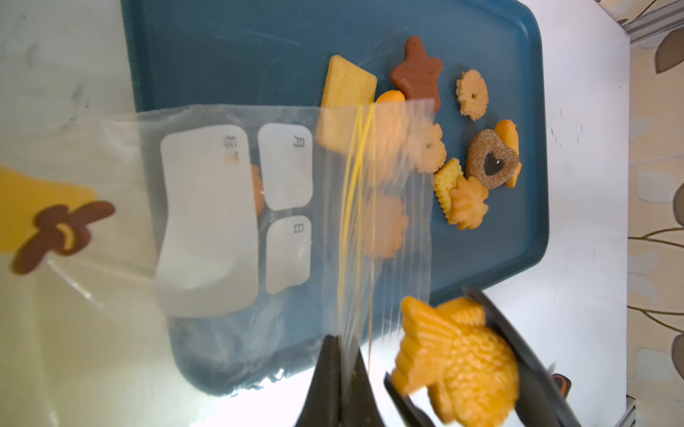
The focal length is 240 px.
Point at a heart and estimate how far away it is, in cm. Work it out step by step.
Location: (492, 159)
Opposite edges: (470, 143), (507, 180)
Apparent size = √((507 − 470)² + (180 − 143)²) = 52 px
Actual size ≈ 4.6 cm
Distance = focal length × actual size / apparent size = 240 × 4.6 / 52 = 21.2 cm
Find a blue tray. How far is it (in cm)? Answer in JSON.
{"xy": [212, 51], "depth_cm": 12.6}
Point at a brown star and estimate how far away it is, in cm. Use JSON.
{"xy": [414, 76], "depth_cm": 16.8}
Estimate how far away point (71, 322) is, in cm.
10.5
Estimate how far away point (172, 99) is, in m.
0.118
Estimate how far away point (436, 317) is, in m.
0.101
